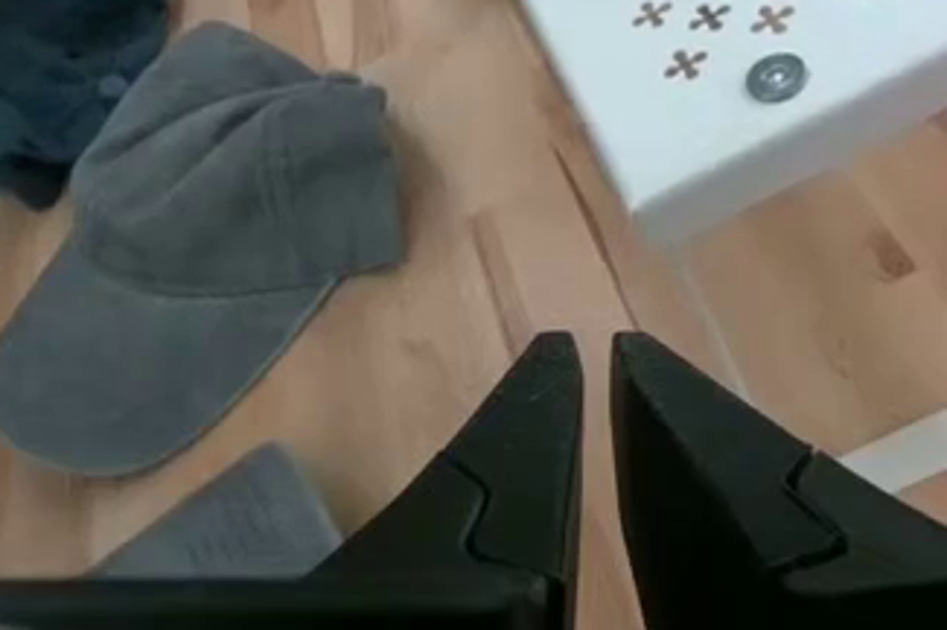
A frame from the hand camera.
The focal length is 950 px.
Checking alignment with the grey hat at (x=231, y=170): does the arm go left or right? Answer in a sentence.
The answer is left.
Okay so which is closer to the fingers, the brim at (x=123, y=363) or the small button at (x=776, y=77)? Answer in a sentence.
That would be the small button.
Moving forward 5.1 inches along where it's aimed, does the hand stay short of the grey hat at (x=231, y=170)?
Yes.
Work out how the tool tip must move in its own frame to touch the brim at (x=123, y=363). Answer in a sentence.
Go 6.6 inches left, 5.0 inches down and 9.1 inches forward.
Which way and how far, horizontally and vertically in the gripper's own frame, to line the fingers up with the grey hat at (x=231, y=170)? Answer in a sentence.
Go 4.9 inches left and 2.2 inches down.
